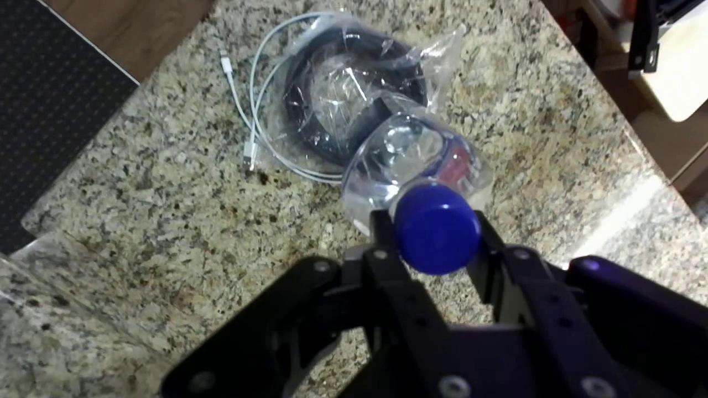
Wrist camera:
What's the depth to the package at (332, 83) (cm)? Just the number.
38.5

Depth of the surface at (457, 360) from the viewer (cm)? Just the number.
7.6

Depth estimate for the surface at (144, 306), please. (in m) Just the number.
0.374

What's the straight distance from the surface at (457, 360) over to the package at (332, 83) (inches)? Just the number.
13.5

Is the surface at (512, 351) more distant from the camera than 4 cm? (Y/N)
Y

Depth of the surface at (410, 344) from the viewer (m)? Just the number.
0.081

